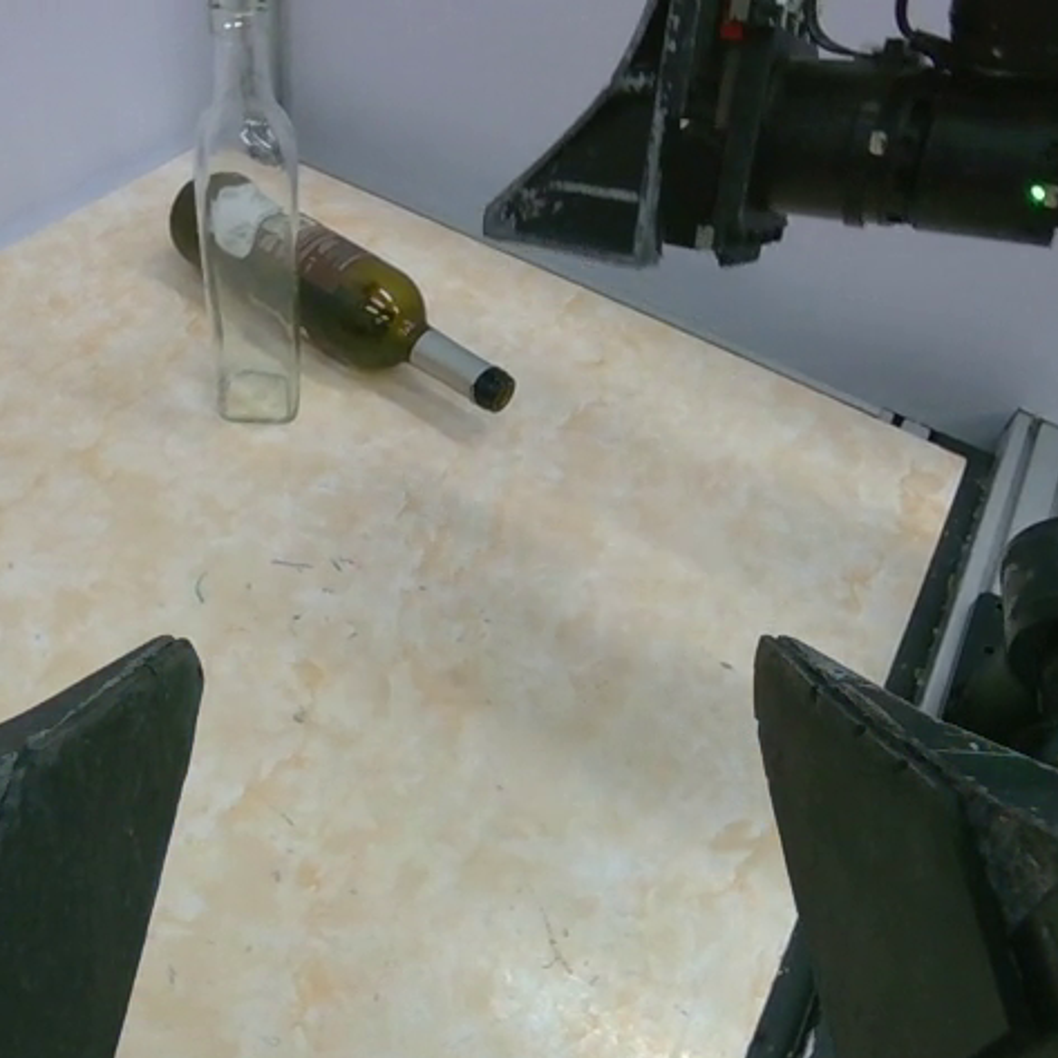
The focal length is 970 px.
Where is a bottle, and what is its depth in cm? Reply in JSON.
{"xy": [249, 144], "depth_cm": 51.6}
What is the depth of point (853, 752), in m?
0.111
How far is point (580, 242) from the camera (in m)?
0.372
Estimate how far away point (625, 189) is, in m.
0.355
